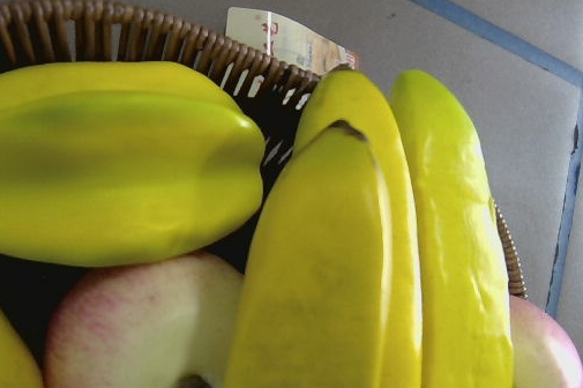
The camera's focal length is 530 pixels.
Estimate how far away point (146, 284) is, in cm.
15.2
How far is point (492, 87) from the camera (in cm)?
30.2
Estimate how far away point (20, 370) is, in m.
0.14
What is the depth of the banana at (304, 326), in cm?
12.5
